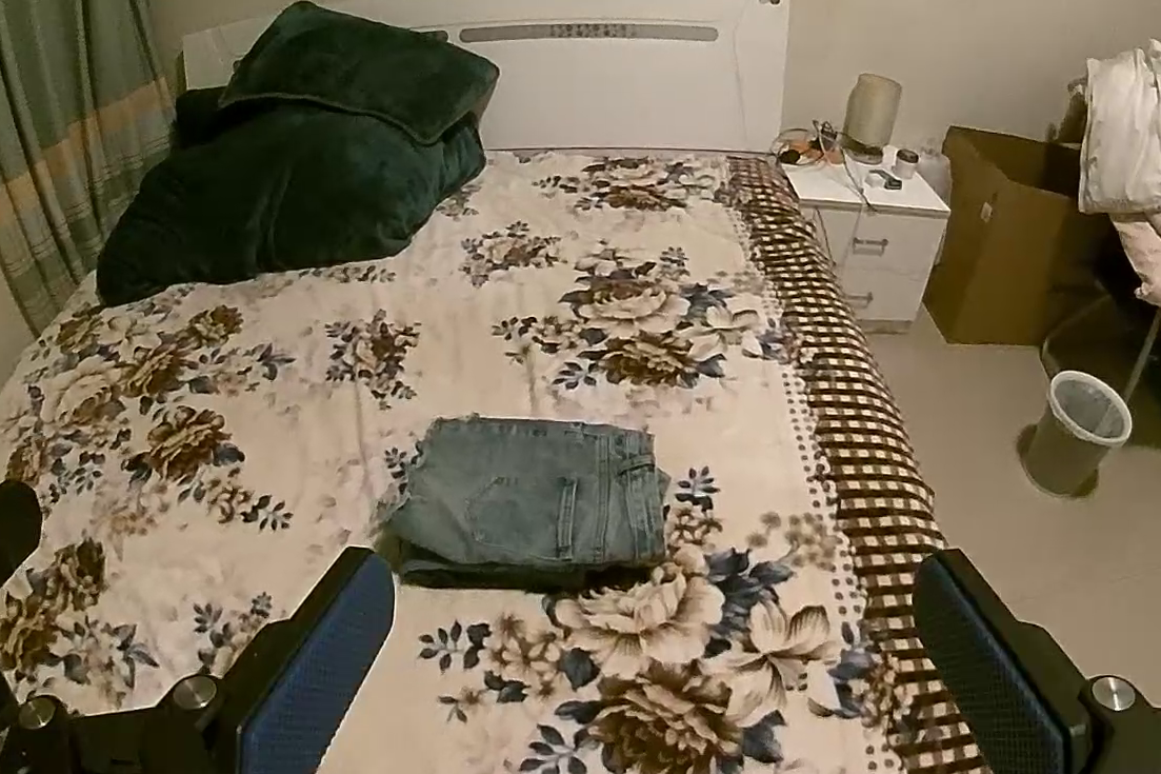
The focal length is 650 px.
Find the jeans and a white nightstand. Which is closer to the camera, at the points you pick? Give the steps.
Jeans: pixel (506, 502), depth ≈ 72.7 cm
White nightstand: pixel (880, 241), depth ≈ 169.1 cm
Comparison: 72.7 < 169.1
Closer: jeans
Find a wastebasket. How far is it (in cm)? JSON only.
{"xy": [1085, 421], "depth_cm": 142.7}
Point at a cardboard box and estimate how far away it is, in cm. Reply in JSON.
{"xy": [1015, 270], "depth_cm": 172.9}
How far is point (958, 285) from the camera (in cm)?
184.6
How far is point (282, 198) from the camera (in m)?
1.137
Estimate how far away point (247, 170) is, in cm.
113.0
